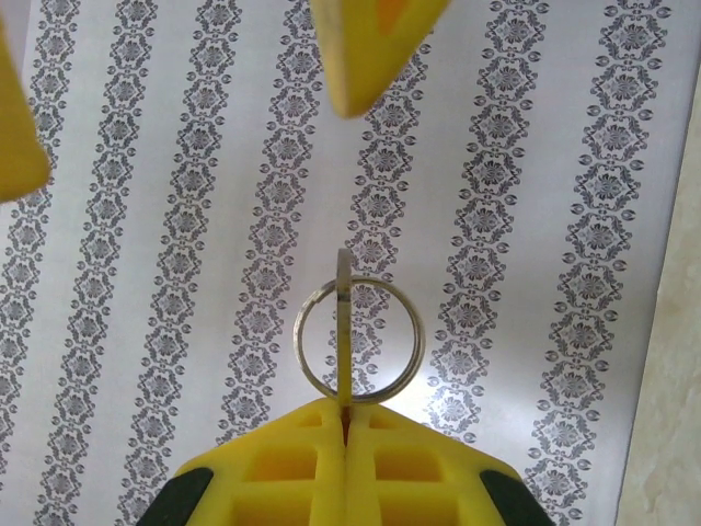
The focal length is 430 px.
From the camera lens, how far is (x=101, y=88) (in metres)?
0.655

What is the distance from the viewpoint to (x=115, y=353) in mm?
640

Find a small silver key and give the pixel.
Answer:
(344, 287)

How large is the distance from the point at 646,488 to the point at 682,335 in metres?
0.165

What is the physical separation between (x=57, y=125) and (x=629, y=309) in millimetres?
850

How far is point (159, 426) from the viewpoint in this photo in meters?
0.622

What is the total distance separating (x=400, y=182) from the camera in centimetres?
55.9

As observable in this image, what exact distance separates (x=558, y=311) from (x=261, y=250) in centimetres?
38.8

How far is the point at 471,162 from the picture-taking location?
54.1cm

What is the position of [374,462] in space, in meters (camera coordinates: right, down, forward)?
(0.005, 0.031, 0.068)

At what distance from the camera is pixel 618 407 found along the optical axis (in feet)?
1.639

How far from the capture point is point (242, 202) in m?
0.602

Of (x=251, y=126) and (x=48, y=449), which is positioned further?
(x=48, y=449)

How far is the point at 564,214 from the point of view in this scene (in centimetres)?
51.7

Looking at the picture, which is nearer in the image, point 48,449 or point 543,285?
point 543,285

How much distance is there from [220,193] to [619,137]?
0.514 m

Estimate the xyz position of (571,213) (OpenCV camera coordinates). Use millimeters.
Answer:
(275, -64, 516)

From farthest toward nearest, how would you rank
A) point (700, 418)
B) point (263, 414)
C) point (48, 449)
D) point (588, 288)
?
point (48, 449)
point (263, 414)
point (588, 288)
point (700, 418)
